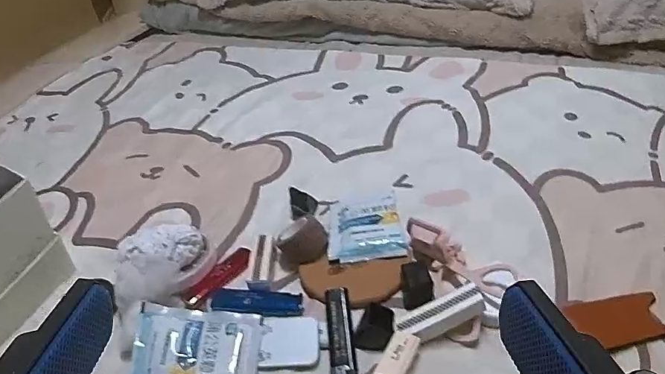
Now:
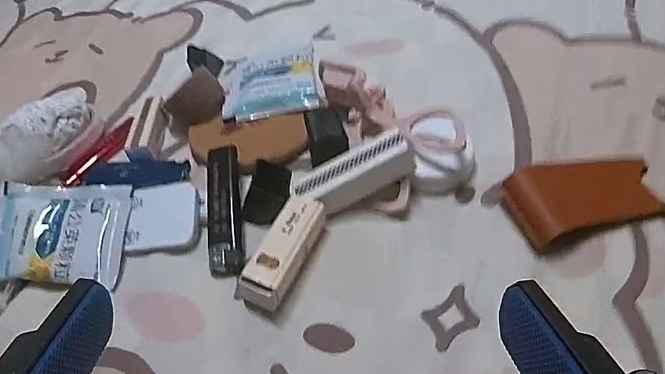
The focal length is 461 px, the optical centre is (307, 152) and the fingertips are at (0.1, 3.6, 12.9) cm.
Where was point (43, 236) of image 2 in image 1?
[183, 351]
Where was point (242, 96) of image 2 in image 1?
[343, 241]
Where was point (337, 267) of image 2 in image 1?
out of view
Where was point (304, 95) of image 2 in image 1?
[395, 245]
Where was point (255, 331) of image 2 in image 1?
out of view
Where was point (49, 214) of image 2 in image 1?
[186, 333]
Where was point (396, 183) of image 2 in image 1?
[471, 321]
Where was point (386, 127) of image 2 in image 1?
[462, 276]
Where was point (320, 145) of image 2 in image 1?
[414, 291]
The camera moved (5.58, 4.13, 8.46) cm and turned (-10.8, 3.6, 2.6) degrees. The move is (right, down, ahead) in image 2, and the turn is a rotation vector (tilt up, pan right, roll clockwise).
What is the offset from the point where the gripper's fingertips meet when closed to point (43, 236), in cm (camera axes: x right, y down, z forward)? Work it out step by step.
Match in image 1: (183, 351)
Lens distortion: too large to triangulate
Depth ≈ 25.0 cm
Right of the camera ≈ -16.5 cm
Down from the camera ≈ 5.3 cm
From the fingertips = (right, down, depth) - fingertips = (-16.5, 5.3, 25.0) - (0.1, 3.6, 12.9) = (-16.6, 1.7, 12.1) cm
Between the fingers? no
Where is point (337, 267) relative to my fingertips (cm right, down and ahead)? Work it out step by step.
Match in image 1: out of view, so can't triangulate
Depth ≈ 22.9 cm
Right of the camera = (x - centre x) × depth / focal length = (337 - 307) × 22.9 / 461 = 1.5 cm
Down from the camera = (y - centre y) × depth / focal length = (267 - 152) × 22.9 / 461 = 5.7 cm
From the fingertips = (right, down, depth) - fingertips = (1.5, 5.7, 22.9) - (0.1, 3.6, 12.9) = (1.4, 2.1, 10.0) cm
Between the fingers? no
